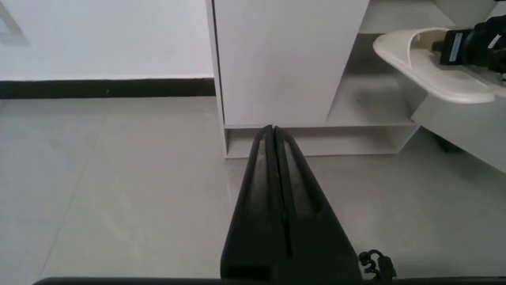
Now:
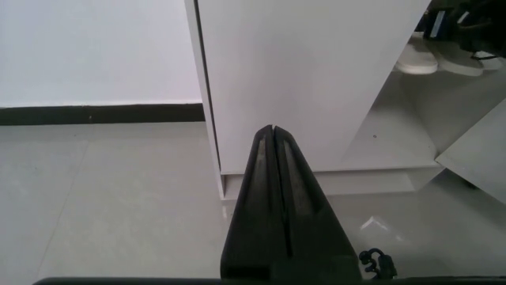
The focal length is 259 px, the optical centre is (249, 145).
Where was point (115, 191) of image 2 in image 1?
[130, 152]
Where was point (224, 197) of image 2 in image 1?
[227, 155]
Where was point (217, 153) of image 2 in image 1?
[222, 106]
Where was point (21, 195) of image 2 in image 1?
[48, 155]
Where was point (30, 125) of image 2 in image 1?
[52, 98]
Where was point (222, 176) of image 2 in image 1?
[225, 131]
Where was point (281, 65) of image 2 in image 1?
[274, 19]
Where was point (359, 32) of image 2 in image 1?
out of view
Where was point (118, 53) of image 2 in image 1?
[135, 29]
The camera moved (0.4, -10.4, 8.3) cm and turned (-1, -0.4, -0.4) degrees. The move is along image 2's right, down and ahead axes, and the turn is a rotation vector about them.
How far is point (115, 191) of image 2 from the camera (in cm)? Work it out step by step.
Same point in image 1: (130, 152)
Lens distortion: small
Without the rotation = (130, 152) rotated by (1, 0.4, 0.4) degrees = (132, 147)
Shift in y = 147 - 191 = -44 px
Pixels from centre = 147 - 145 = 2 px
Depth = (focal length * move down - pixels from centre * move ahead) / shift = (259 * (-10.4) - 2 * 8.3) / (-44) = (-2693.6 - 16.6) / (-44) = -2710.2 / (-44) = 61.6 cm
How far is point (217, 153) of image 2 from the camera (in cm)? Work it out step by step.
Same point in image 1: (222, 106)
Lens distortion: small
Without the rotation = (222, 106) rotated by (1, 0.4, 0.4) degrees = (224, 101)
Shift in y = 101 - 153 = -52 px
Pixels from centre = 101 - 145 = -44 px
Depth = (focal length * move down - pixels from centre * move ahead) / shift = (259 * (-10.4) - (-44) * 8.3) / (-52) = (-2693.6 - (-365.2)) / (-52) = -2328.4 / (-52) = 44.8 cm
